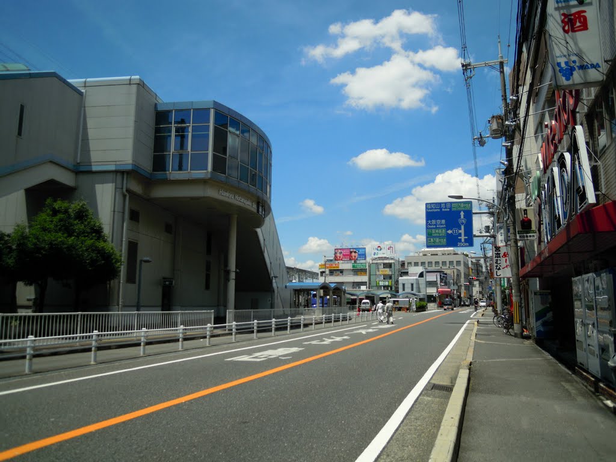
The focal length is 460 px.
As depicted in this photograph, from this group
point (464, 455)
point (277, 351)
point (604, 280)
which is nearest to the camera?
point (464, 455)

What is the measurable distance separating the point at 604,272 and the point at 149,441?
7.18 metres

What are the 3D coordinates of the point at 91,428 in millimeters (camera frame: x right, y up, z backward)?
(-2642, -2406, -5594)

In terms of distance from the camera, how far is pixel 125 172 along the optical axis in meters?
24.8

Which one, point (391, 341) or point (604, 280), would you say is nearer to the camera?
point (604, 280)

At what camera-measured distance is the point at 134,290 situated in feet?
86.0

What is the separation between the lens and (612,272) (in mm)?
7105

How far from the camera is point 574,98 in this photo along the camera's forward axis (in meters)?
10.8

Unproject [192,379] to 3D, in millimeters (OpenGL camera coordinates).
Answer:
(-2299, -2956, -9094)

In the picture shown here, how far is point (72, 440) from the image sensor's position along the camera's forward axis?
16.8ft

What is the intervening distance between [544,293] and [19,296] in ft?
80.0

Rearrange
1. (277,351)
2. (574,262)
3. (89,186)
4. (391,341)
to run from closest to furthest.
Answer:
(574,262)
(277,351)
(391,341)
(89,186)

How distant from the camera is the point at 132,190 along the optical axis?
25.3 metres

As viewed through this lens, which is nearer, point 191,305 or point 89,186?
point 89,186

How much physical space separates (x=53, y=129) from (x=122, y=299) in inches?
375

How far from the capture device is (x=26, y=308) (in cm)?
2314

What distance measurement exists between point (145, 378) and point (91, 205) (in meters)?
17.8

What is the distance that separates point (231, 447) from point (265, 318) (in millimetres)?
21584

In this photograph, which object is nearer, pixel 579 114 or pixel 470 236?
pixel 579 114

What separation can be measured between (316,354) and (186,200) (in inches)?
663

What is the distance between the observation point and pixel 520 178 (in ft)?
92.9

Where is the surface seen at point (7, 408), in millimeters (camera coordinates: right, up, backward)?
(-4380, -2591, -6676)

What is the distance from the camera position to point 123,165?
80.5ft
